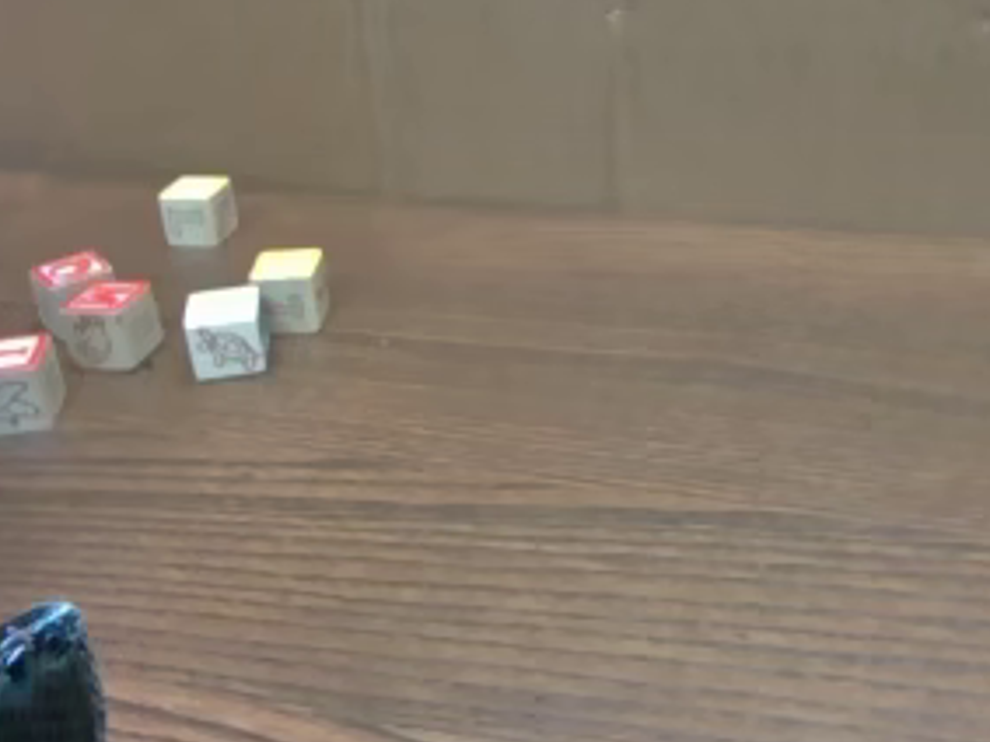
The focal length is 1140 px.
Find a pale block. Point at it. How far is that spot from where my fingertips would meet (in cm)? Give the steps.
Where the fingertips would meet: at (634, 671), depth ≈ 9.5 cm
Pale block: at (12, 376), depth ≈ 45.4 cm
Forward = object depth − fingertip depth = 45.4 − 9.5 = 35.9 cm
Right of the fingertips ≈ -25.1 cm
Down from the fingertips ≈ 1.4 cm
Total distance = √(forward² + right² + down²) = √(35.9² + (-25.1)² + 1.4²) = 43.8 cm
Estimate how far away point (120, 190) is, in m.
0.710
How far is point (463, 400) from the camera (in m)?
0.480
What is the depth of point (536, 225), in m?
0.645
